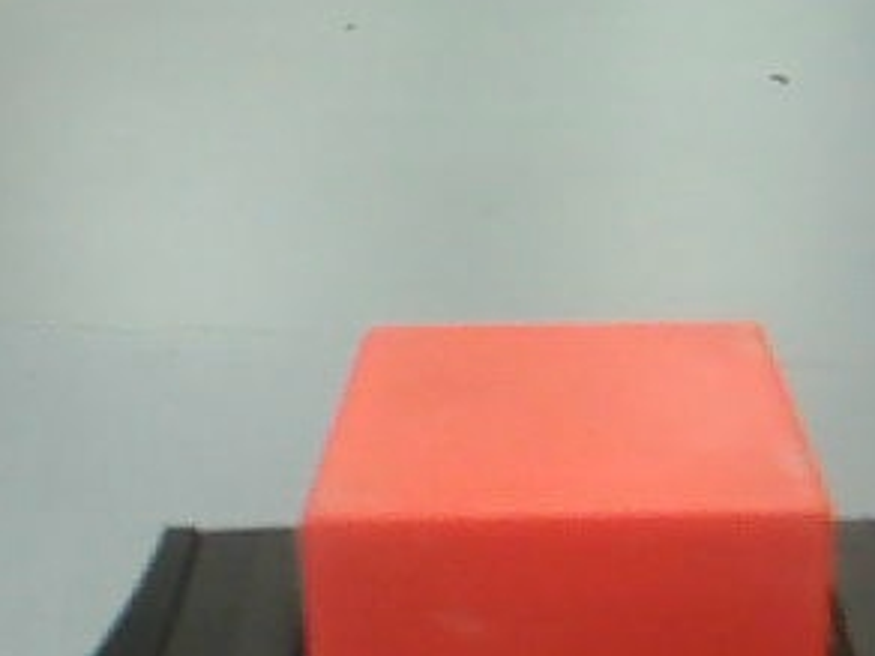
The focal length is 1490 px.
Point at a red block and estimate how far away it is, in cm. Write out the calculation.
Location: (567, 525)
Edges: (308, 638), (829, 629)
Apparent span = √((829 - 308)² + (638 - 629)²) = 521 px
Physical span ≈ 3.4 cm
Depth = focal length · physical span / apparent span = 1490 · 3.4 / 521 = 9.7 cm
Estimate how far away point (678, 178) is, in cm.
201.7
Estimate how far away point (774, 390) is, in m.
0.108
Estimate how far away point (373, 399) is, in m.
0.107
